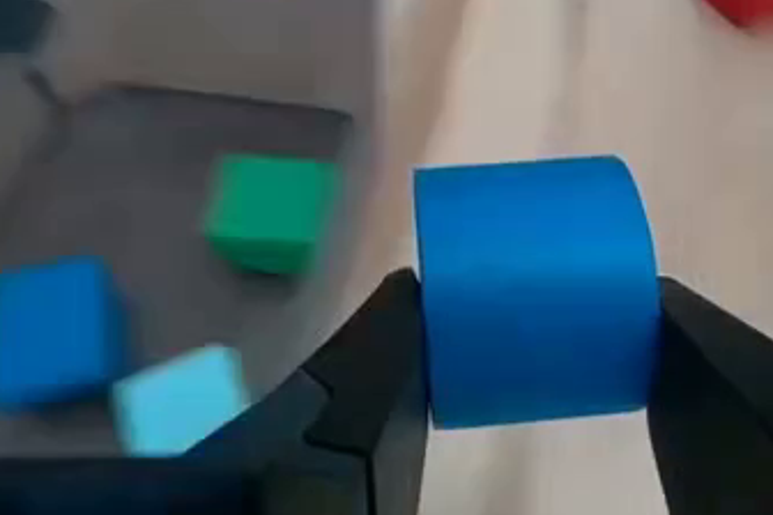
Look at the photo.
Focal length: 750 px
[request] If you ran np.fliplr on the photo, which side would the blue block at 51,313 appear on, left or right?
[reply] Right.
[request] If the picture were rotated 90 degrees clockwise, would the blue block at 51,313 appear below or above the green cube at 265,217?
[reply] Above.
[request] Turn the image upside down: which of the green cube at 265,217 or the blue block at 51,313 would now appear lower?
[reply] The green cube.
